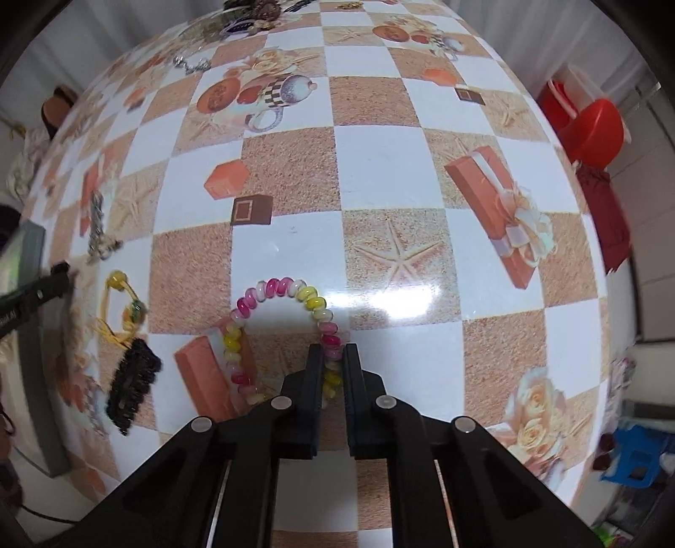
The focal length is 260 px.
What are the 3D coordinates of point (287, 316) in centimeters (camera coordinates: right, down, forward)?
(-2.3, 1.5, 13.4)

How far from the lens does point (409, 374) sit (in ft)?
0.415

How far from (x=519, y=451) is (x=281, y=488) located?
0.152 meters

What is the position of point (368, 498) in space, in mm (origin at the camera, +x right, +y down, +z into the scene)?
(22, 124, 114)

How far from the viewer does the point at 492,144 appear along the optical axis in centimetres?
14.6

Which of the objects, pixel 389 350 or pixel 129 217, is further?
pixel 129 217

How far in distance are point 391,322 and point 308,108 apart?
160 millimetres

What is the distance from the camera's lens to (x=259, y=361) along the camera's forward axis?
131 millimetres

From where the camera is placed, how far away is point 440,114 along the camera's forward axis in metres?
0.153

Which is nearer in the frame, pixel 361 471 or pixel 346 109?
pixel 361 471

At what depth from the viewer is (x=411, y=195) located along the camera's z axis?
0.468 ft

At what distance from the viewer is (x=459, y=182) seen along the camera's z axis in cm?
14.3

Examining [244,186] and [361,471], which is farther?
[244,186]

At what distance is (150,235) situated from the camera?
0.482 feet

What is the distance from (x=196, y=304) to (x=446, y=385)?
0.148 meters

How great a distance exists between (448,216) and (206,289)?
14.9 cm

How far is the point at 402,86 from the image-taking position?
16.0 centimetres
